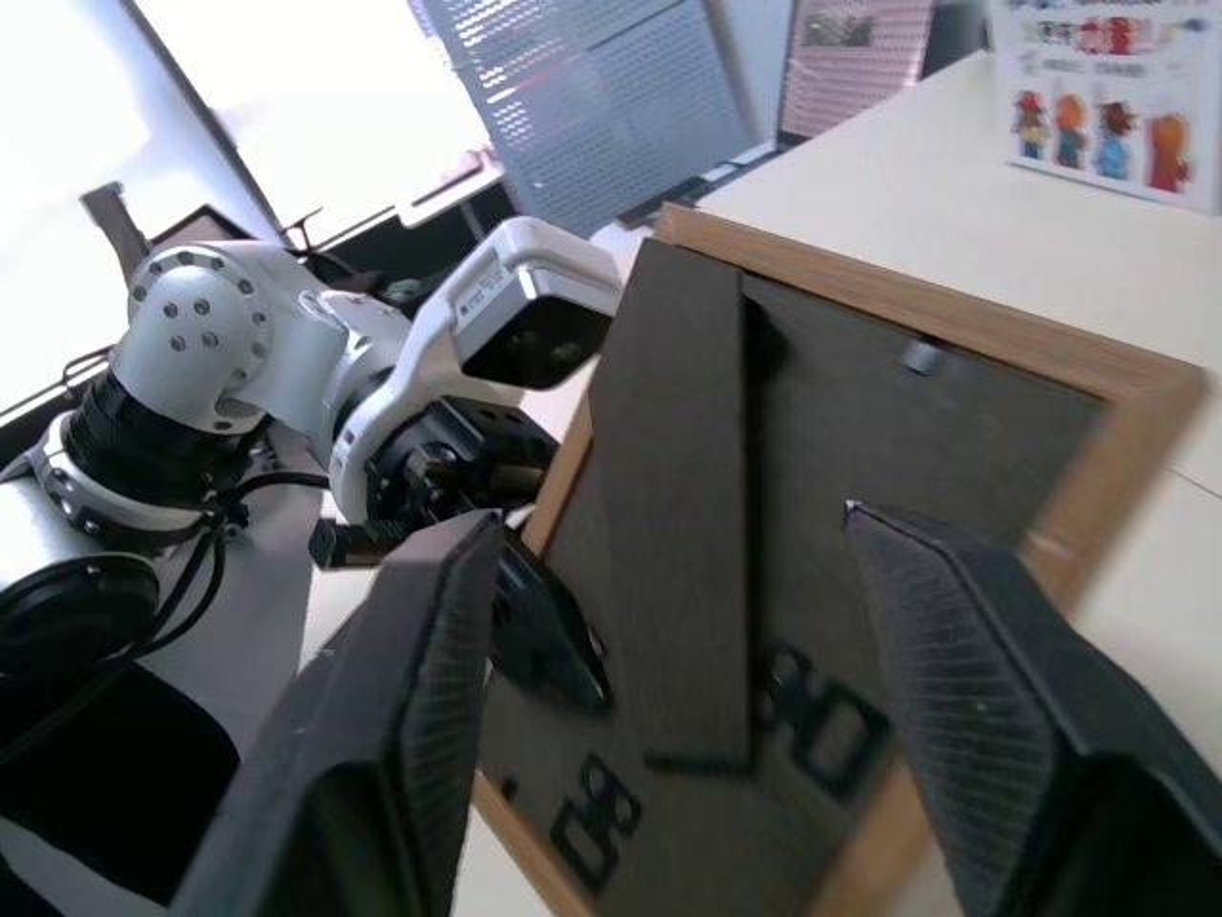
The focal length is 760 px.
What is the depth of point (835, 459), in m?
0.159
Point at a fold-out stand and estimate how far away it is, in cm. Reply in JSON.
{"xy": [692, 518], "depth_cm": 17.5}
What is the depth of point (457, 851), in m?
0.074
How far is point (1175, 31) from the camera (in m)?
0.383
